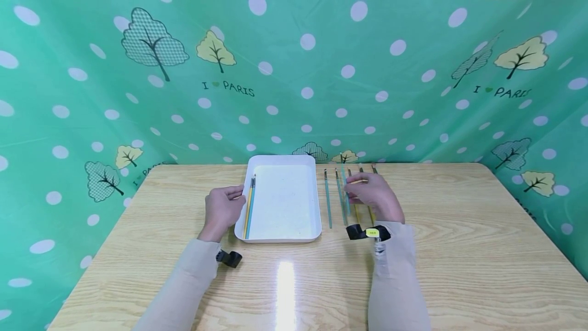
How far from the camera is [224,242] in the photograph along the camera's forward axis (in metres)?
0.479

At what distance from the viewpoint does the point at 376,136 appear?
1.797 ft

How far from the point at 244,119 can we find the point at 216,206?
235mm

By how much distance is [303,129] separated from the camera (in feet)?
1.724

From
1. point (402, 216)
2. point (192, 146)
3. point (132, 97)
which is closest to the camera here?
point (402, 216)

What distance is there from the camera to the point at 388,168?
0.631m

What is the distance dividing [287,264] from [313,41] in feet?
1.546

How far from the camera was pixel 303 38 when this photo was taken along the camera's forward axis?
36.7cm

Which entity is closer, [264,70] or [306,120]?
[264,70]

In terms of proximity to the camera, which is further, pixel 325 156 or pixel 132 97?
pixel 325 156

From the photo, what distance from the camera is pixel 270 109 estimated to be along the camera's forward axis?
0.483 metres

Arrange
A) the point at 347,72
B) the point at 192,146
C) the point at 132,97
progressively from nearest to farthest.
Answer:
the point at 347,72 < the point at 132,97 < the point at 192,146

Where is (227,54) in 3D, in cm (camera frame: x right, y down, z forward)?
(-12.9, -22.6, 39.4)

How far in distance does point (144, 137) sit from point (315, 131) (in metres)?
0.456

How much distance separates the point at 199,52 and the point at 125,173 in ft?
1.333

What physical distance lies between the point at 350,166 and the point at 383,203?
10.74 inches

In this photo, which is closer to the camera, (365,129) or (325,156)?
(365,129)

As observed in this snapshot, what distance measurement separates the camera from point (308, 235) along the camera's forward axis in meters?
0.484

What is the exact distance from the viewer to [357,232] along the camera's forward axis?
375mm

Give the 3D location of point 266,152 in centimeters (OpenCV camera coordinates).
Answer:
(-9.0, -4.3, 61.7)

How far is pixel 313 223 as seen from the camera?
50.7 cm

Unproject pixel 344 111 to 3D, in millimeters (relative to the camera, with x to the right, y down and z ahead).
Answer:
(106, -135, 484)

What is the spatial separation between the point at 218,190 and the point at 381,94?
0.407m
